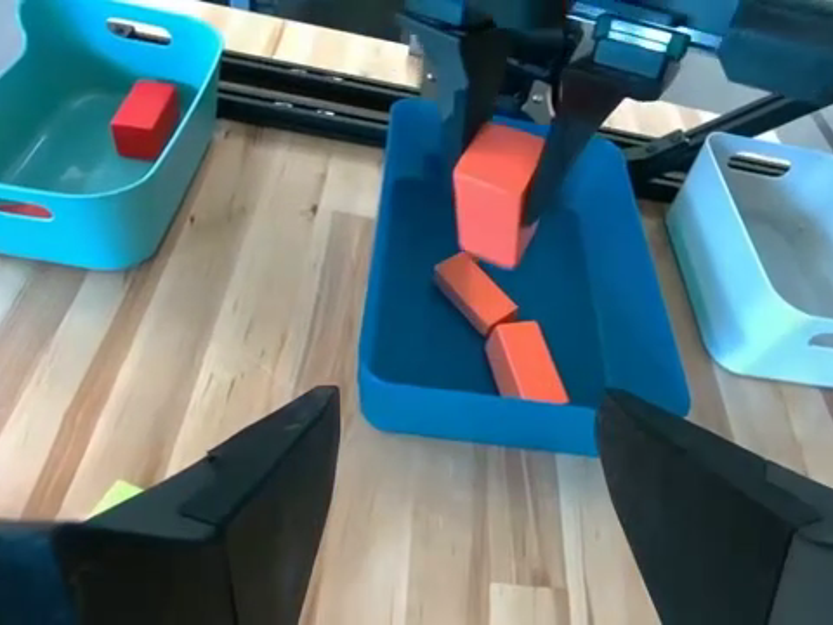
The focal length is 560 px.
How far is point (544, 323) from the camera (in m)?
0.404
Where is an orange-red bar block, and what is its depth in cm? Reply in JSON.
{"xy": [464, 280], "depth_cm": 39.3}
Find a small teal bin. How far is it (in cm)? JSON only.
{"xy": [25, 153], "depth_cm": 39.9}
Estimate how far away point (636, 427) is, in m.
0.090
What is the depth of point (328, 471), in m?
0.097
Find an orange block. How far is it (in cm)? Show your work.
Position in the image: (521, 363)
Opposite edges: (494, 379), (551, 356)
Size in pixels = √((551 − 494)² + (379 − 356)²) = 61 px
True size ≈ 3.8 cm
Depth = focal length × true size ÷ size in pixels = 560 × 3.8 ÷ 61 = 34.9 cm
